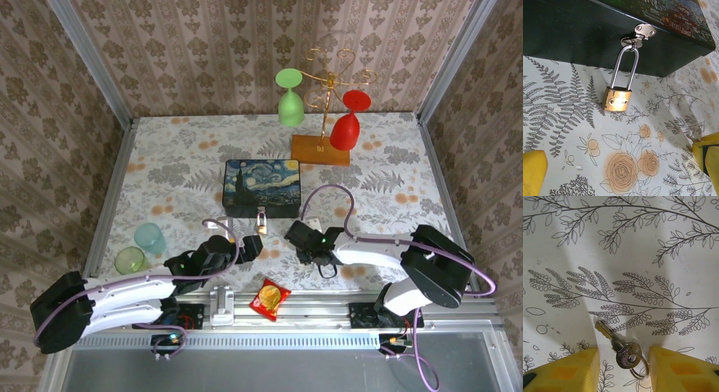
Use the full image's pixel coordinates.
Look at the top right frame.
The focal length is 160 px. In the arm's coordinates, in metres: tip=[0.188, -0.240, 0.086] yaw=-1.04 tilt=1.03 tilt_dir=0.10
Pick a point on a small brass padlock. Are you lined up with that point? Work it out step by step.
Small brass padlock: at (617, 99)
Where the gripper would land if lowered straight down: (581, 162)
Gap right in the picture ≈ 0.026 m
Gap up in the picture ≈ 0.064 m
Picture right, in the arm's axes = (cos(yaw), sin(yaw)) = (cos(-1.04), sin(-1.04)) = (0.506, -0.862)
Picture up, in the arm's axes = (-sin(yaw), cos(yaw)) = (0.862, 0.506)
Move = gap right · picture right + gap up · picture up = 0.026 · (0.506, -0.862) + 0.064 · (0.862, 0.506) = (0.068, 0.010) m
New position = tip + move = (0.188, -0.240) + (0.068, 0.010) = (0.256, -0.230) m
Distance to move = √(0.068² + 0.010²) = 0.069 m
Lined up (within 0.02 m)? 0.069 ≥ 0.02, so no
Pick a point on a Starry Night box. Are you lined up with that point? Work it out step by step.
Starry Night box: at (552, 32)
Where the gripper would land if lowered straight down: (581, 162)
Gap right in the picture ≈ -0.053 m
Gap up in the picture ≈ 0.096 m
Picture right, in the arm's axes = (cos(yaw), sin(yaw)) = (cos(-1.04), sin(-1.04)) = (0.506, -0.862)
Picture up, in the arm's axes = (-sin(yaw), cos(yaw)) = (0.862, 0.506)
Move = gap right · picture right + gap up · picture up = -0.053 · (0.506, -0.862) + 0.096 · (0.862, 0.506) = (0.056, 0.094) m
New position = tip + move = (0.188, -0.240) + (0.056, 0.094) = (0.244, -0.146) m
Distance to move = √(0.056² + 0.094²) = 0.109 m
Lined up (within 0.02 m)? 0.109 ≥ 0.02, so no
